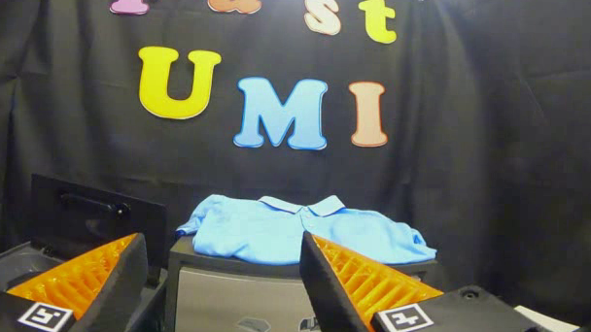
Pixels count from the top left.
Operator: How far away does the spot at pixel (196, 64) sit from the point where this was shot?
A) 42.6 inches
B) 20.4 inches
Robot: A)
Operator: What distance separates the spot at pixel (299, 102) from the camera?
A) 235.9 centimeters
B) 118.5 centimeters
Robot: B)
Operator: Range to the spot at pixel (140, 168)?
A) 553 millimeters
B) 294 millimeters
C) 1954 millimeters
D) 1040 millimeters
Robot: D)
